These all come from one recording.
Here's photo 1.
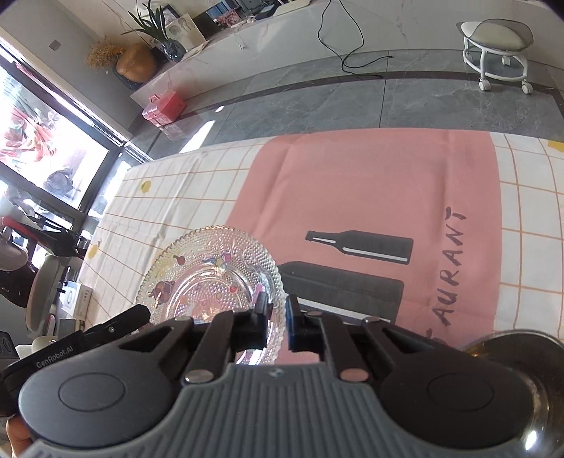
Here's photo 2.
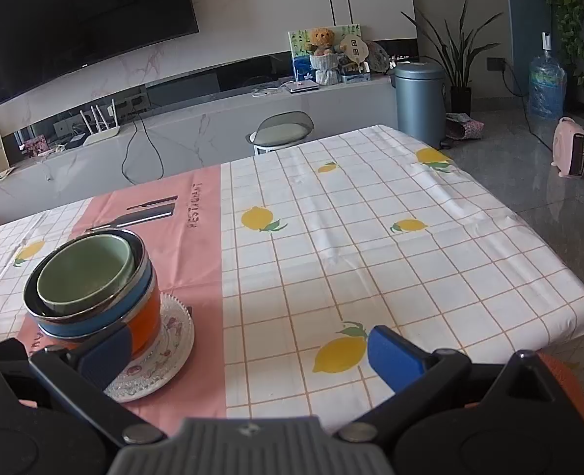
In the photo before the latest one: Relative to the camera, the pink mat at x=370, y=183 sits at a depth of 23.4cm.
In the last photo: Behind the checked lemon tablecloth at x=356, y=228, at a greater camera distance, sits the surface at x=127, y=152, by 110.1cm.
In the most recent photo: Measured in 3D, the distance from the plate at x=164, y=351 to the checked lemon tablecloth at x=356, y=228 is 27.6cm.
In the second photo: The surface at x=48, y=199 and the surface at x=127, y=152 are 52.8cm apart.
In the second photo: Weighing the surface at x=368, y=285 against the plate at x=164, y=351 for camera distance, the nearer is the plate at x=164, y=351.
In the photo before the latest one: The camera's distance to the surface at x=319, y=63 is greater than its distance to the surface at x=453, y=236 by 86.9cm.
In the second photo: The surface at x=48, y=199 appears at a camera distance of 159.8cm.
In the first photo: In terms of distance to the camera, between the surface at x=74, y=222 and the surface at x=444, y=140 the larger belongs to the surface at x=74, y=222.
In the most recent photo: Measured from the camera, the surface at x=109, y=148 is 154.4cm away.
